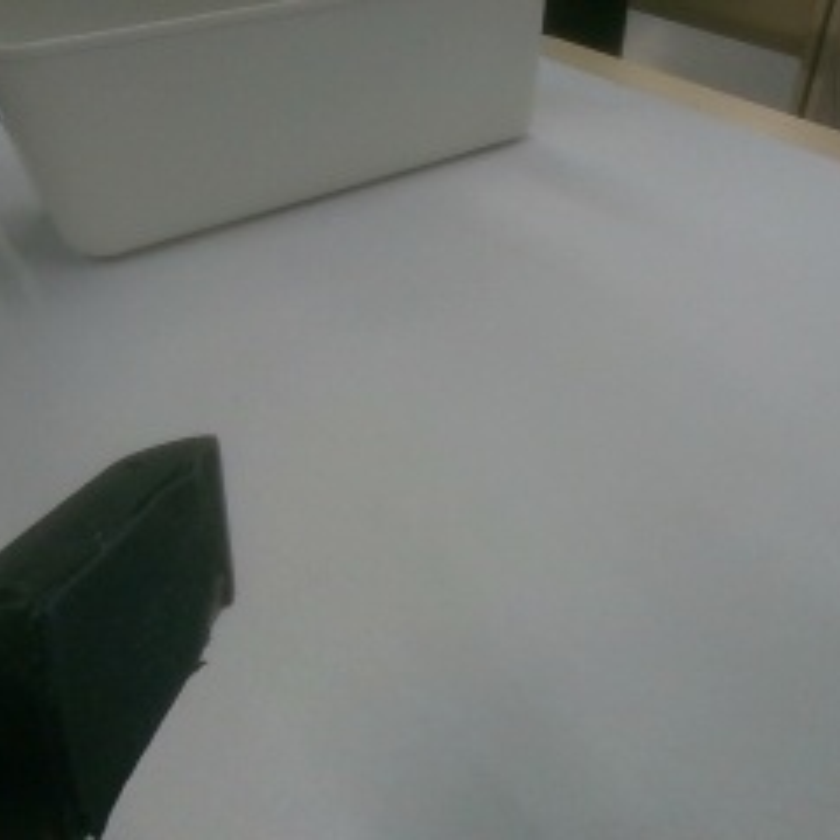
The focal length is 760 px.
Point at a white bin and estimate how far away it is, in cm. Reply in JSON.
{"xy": [194, 113], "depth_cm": 32.5}
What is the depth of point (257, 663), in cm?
19.7
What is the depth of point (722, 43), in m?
2.013
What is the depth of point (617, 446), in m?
0.257
